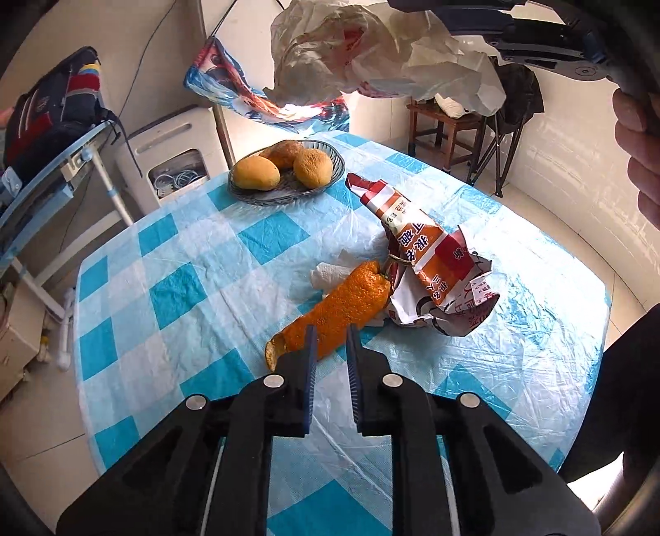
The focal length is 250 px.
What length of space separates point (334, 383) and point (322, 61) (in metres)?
0.17

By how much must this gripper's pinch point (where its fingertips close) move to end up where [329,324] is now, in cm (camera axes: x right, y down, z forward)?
(0.1, -0.2, 1.5)

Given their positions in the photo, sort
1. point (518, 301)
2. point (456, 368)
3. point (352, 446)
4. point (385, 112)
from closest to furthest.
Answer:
point (352, 446) → point (456, 368) → point (518, 301) → point (385, 112)

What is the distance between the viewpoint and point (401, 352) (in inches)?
6.13

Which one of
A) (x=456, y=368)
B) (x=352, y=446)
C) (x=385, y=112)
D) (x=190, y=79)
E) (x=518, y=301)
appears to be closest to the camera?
(x=352, y=446)

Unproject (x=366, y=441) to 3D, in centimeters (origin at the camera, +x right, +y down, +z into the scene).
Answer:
(2.2, 10.0, 12.1)

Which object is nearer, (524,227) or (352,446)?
(352,446)

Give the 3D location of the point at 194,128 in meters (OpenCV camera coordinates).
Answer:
(-0.421, -0.439, 0.634)

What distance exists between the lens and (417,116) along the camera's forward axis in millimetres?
1079

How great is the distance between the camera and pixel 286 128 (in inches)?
30.29

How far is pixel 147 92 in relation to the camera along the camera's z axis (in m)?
0.59

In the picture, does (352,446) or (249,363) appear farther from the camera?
(249,363)

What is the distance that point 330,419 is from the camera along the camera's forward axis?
0.13 meters

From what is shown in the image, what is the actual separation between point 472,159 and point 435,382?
4.149 ft

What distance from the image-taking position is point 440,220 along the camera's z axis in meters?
0.23

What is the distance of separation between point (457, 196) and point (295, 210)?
7.27 inches

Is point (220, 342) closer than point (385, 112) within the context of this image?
Yes

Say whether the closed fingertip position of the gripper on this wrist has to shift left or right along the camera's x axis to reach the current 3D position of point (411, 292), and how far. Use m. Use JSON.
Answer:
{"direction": "right", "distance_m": 0.055}

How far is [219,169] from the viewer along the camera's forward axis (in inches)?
30.87

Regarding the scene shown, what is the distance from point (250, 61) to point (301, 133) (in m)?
0.33

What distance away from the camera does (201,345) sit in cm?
16.7

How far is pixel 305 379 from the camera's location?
79 millimetres

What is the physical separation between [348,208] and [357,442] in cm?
21.3

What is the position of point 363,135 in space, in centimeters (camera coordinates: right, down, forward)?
(16.4, -61.4, 106.6)

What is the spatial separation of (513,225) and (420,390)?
24.7 cm

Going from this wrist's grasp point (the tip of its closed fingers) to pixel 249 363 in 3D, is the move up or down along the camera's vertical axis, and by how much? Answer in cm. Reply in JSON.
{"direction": "down", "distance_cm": 3.0}

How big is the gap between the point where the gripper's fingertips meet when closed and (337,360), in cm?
3.7
